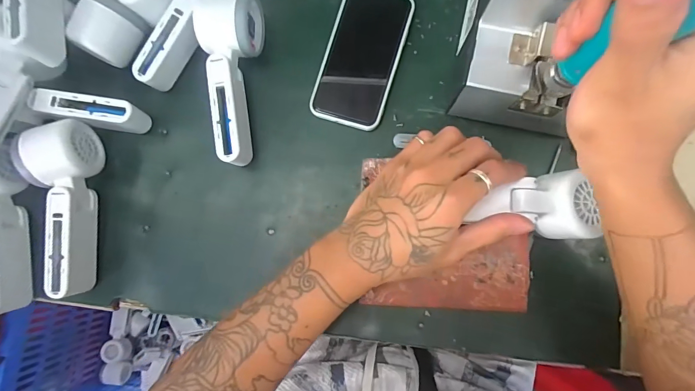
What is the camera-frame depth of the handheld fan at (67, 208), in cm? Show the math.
Opposite edges: (48, 123), (91, 289)
True size across the line of sight ≈ 16.5 cm
Size in pixels = √((91 − 48)² + (289 − 123)²) = 171 px
Focal length ≈ 370 px
Depth = focal length × true size ÷ size in pixels = 370 × 16.5 ÷ 171 = 35.7 cm
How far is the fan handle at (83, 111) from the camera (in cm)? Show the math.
Opposite edges: (28, 101), (151, 120)
True size across the line of sight ≈ 12.5 cm
Size in pixels = √((151 − 28)² + (120 − 101)²) = 124 px
Depth = focal length × true size ÷ size in pixels = 370 × 12.5 ÷ 124 = 37.3 cm
